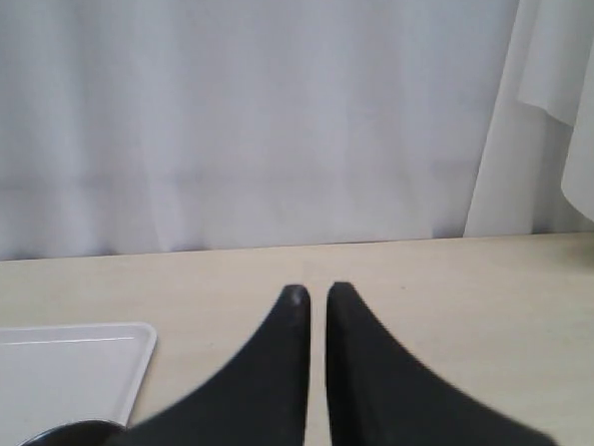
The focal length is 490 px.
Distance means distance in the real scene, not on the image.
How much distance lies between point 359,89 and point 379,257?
217mm

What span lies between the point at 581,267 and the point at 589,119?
18.5cm

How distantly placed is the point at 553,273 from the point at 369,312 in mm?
600

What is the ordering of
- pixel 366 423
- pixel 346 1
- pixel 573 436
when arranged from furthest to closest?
pixel 346 1, pixel 573 436, pixel 366 423

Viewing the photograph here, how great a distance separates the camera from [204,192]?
0.647 meters

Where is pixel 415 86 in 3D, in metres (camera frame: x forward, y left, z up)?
(0.609, -0.147, 0.169)

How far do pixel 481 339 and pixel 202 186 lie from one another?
1.235ft

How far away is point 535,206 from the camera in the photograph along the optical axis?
701 millimetres

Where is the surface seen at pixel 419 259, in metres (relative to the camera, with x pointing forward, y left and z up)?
(0.648, -0.160, -0.047)

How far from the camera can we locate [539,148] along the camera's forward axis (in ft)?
2.167

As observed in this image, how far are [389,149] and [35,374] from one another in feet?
1.516

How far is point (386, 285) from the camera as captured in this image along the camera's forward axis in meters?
0.587

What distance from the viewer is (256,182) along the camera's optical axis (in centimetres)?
64.6

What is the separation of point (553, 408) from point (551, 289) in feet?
0.677

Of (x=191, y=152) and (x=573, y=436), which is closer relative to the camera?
(x=573, y=436)

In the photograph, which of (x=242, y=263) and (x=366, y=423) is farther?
(x=242, y=263)

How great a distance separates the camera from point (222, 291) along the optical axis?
0.572 metres

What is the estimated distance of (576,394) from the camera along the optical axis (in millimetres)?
424

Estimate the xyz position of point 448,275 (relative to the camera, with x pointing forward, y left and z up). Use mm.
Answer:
(610, -186, -64)

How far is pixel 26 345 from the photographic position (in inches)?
19.04

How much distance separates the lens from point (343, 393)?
0.281ft

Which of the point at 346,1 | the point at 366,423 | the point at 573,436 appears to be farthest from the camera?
the point at 346,1
